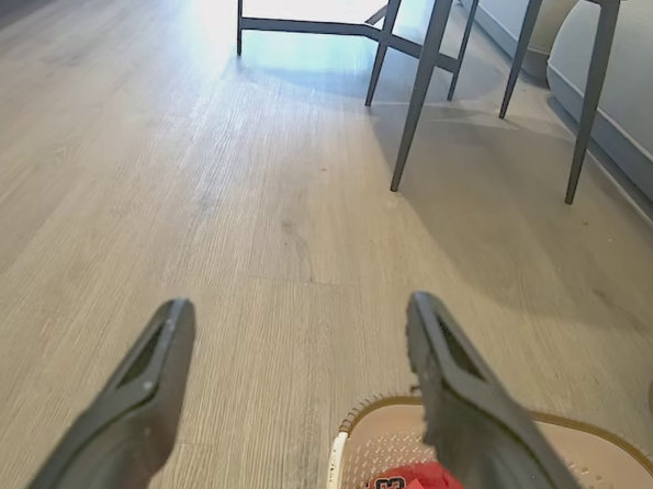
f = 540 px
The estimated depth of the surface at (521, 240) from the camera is 1.04 m.
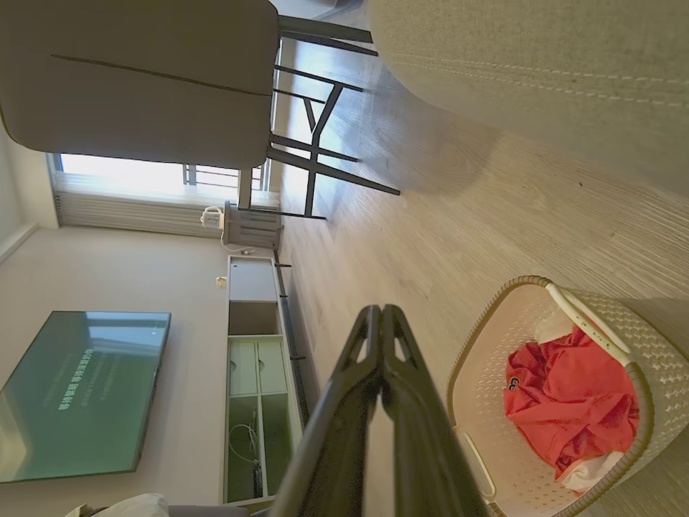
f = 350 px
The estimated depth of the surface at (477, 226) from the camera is 0.74 m.
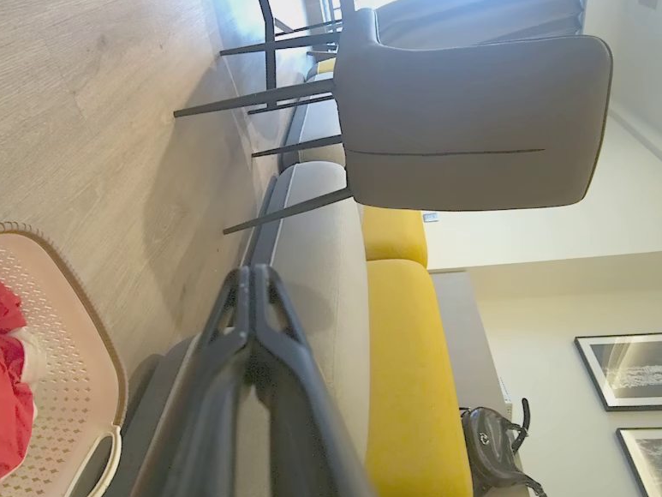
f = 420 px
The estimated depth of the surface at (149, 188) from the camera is 0.86 m.
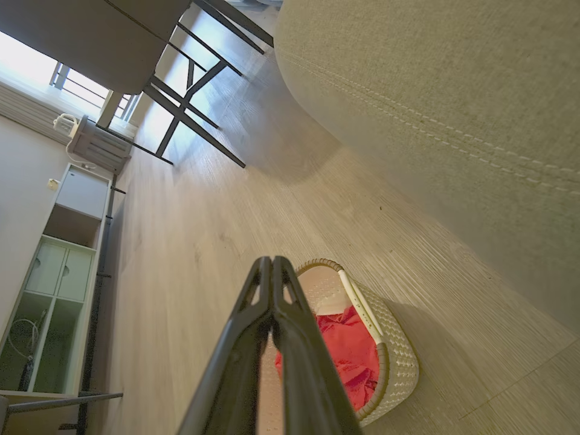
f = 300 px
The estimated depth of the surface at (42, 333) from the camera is 1.50 m.
